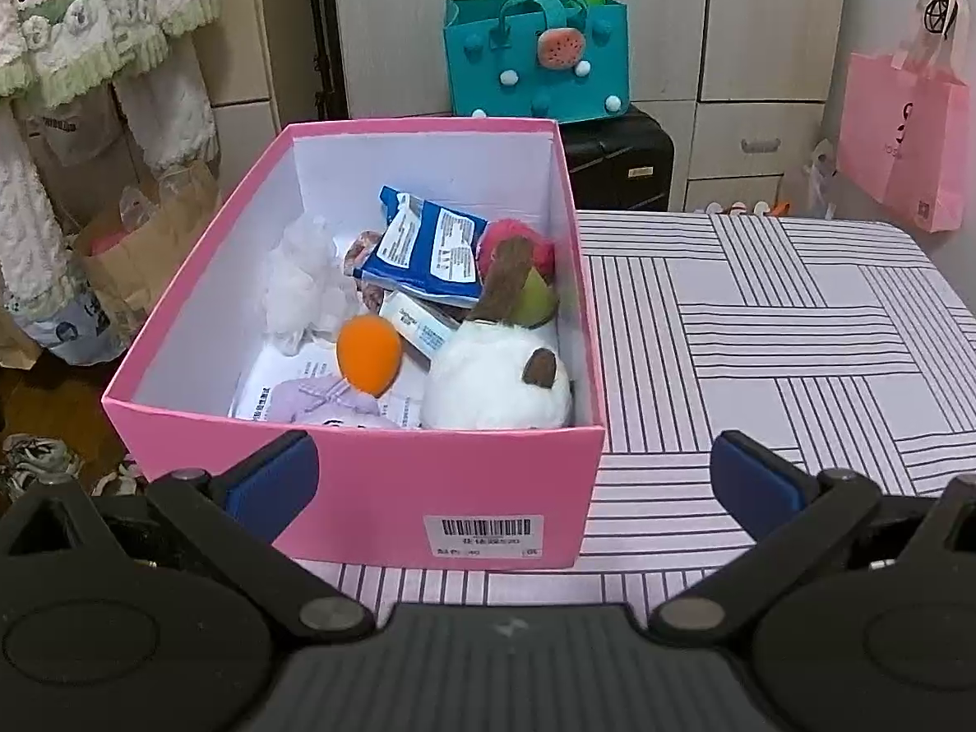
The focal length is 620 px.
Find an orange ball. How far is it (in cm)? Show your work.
Pixel: (367, 340)
Endpoints: (337, 339), (399, 365)
Size in pixels = sqrt((399 - 337)**2 + (365 - 339)**2) = 67 px
True size ~ 3.9 cm
Distance from the camera = focal length * true size / size in pixels = 620 * 3.9 / 67 = 36.1 cm
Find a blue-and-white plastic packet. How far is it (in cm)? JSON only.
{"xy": [422, 255], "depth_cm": 39.3}
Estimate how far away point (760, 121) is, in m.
1.211
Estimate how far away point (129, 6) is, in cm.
75.0
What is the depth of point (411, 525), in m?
0.238
